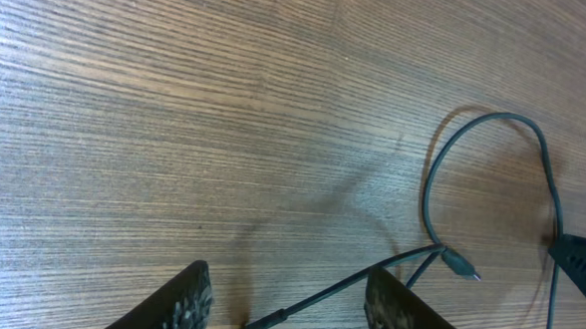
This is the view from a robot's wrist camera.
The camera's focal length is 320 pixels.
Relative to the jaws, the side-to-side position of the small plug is 5 inches right.
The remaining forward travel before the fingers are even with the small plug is 5 inches.
